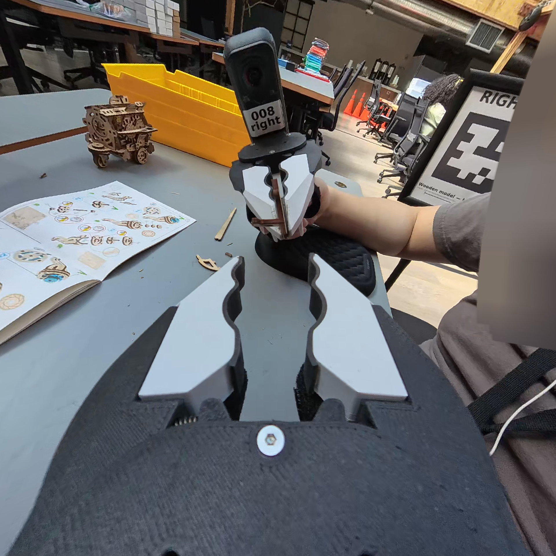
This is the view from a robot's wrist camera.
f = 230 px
> Compute the depth of the grey table at (75, 346) in camera coordinates. Give it in mm.
185
> How far away from the viewer does the surface at (532, 410) sit? Give it in mm.
188
> How far is the surface at (341, 142) beyond the surface at (125, 305) as seen from the camera? Give it in mm.
4402
